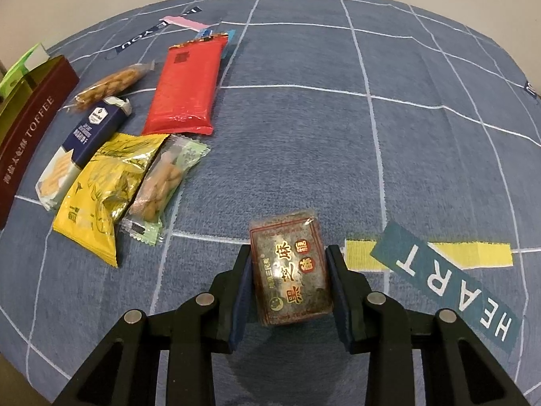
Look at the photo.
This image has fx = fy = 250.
Ignore everything else; how wide is the small sesame-candy packet at (x=288, y=253)? 3.2 cm
Could you estimate how far the yellow packet at (x=102, y=190) is from the camera? 11.7 cm
Checking: how far is the yellow packet at (x=102, y=190) from the small sesame-candy packet at (x=288, y=253)? 11.6 cm
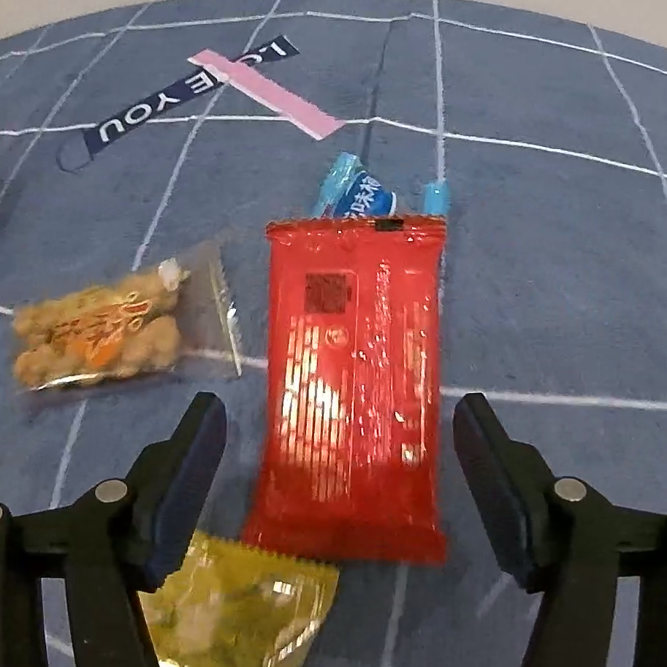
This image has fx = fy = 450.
Ignore everything else; how wide is the red packet at (x=346, y=486)? 5.1 cm
Could you estimate how far the yellow packet at (x=232, y=624) is from the camera? 9.5 cm
Checking: how far is the yellow packet at (x=232, y=624) from the red packet at (x=346, y=486)? 5.3 cm
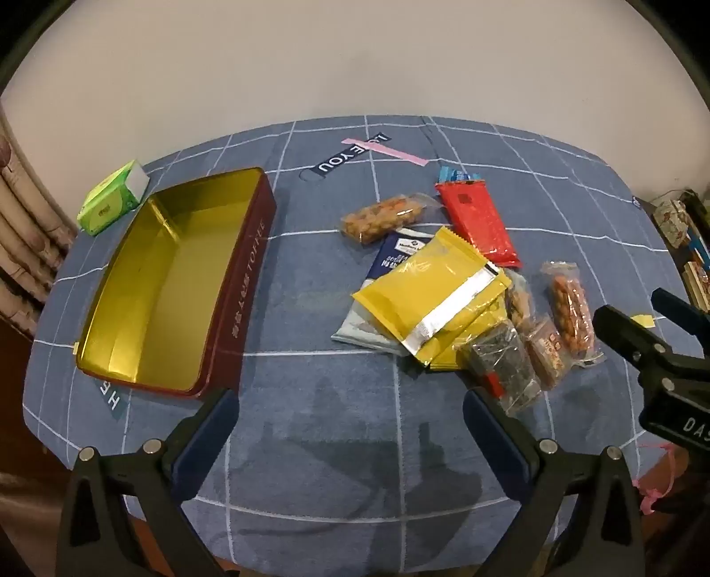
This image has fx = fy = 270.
Ignore everything else; how wide is the yellow packet at (x=425, y=301)? 6.4 cm
Could you estimate how far the green tissue pack at (x=132, y=179) is from the camera? 31.4 cm
Checking: how far is the green tissue pack at (x=132, y=179) from the yellow packet at (x=425, y=301)? 49.1 cm
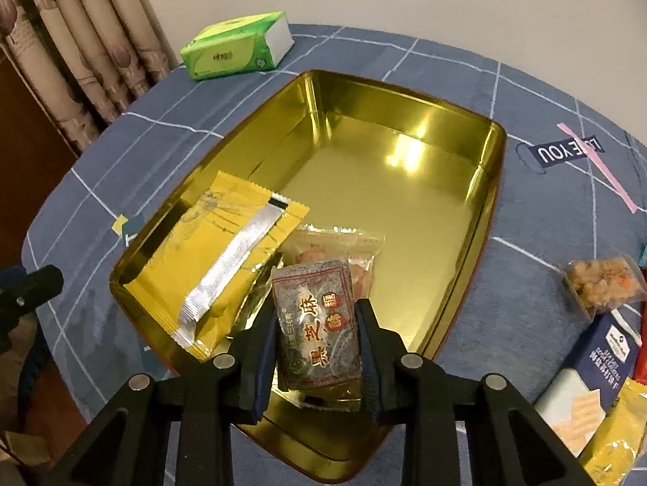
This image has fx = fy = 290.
Could you estimate how far the green box at (x=248, y=44) is from the camera? 29.1 cm
Checking: how far is the yellow packet at (x=204, y=231) from the green box at (x=248, y=44)? 27.1 cm
